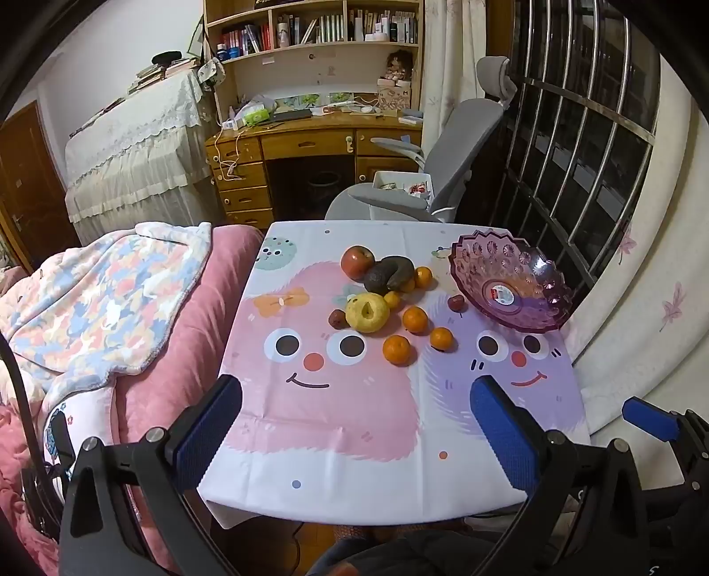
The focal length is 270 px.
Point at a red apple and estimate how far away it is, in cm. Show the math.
Position in the image: (357, 262)
Edges: (344, 273), (367, 249)
Span in the image = √((367 - 344)² + (273 - 249)²) = 33 px
Physical span ≈ 6.6 cm
Distance = focal length · physical span / span in the image = 270 · 6.6 / 33 = 54.0 cm
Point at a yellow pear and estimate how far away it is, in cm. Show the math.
Position in the image: (367, 313)
Edges: (346, 308), (388, 317)
Span in the image = √((388 - 346)² + (317 - 308)²) = 43 px
Physical span ≈ 7.2 cm
Distance = focal length · physical span / span in the image = 270 · 7.2 / 43 = 45.2 cm
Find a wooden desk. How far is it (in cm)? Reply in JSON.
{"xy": [310, 146], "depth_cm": 122.8}
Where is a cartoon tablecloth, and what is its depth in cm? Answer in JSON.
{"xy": [346, 412], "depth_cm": 38.5}
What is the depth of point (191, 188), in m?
1.302
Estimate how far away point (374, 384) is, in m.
0.414
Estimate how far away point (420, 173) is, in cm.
118.1
